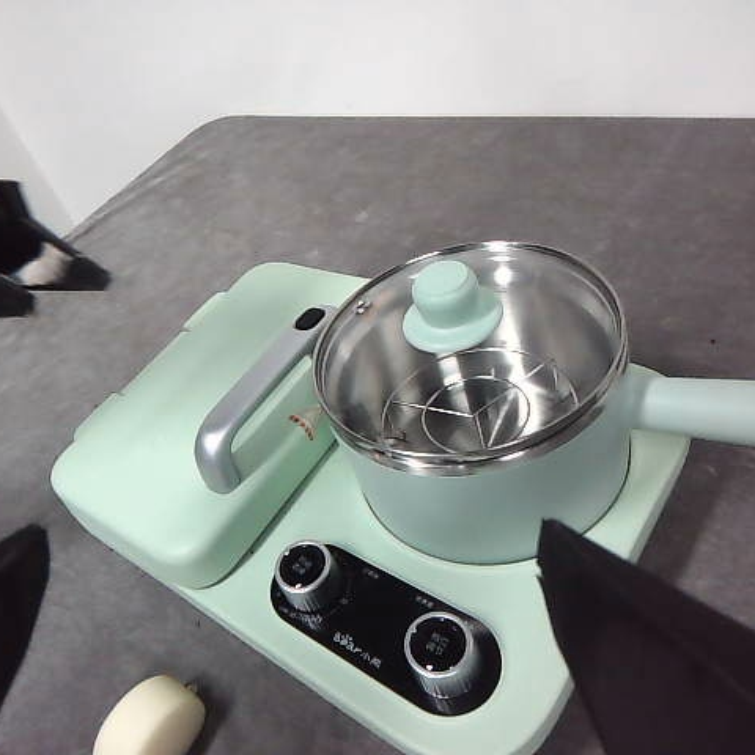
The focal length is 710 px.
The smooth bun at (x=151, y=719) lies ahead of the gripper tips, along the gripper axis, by 0.192 m.
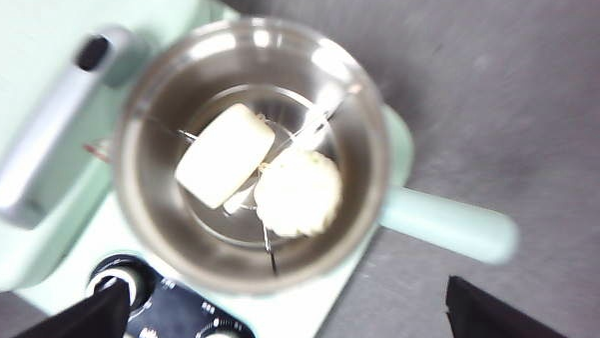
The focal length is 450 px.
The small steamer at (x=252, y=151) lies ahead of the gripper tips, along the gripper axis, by 0.145 m.
